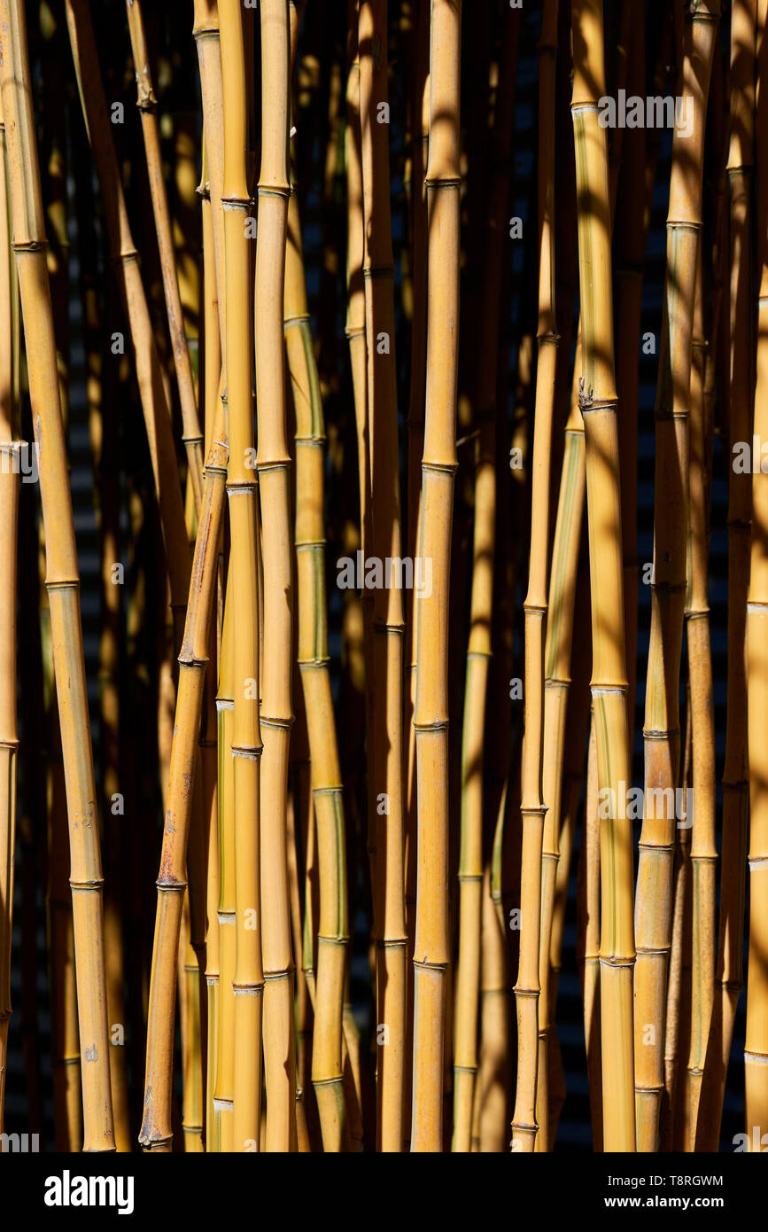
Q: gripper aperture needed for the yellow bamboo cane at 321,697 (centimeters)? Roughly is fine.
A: 2cm.
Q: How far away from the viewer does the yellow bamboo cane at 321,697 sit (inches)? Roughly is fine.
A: 54in.
